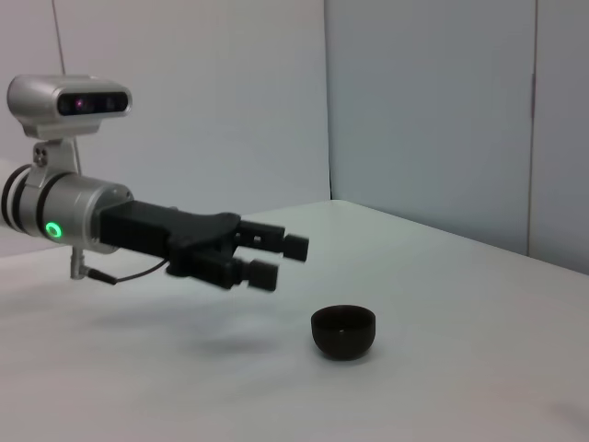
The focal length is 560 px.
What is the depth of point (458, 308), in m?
0.514
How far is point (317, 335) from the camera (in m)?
0.432
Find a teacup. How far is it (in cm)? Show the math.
Position in the image: (343, 330)
Edge pixels: (312, 332), (375, 332)
Size in the image = 375 - 312 = 63 px
True size ~ 4.8 cm
Distance from the camera = focal length * true size / size in the image = 560 * 4.8 / 63 = 42.7 cm
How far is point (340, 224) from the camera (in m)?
0.823
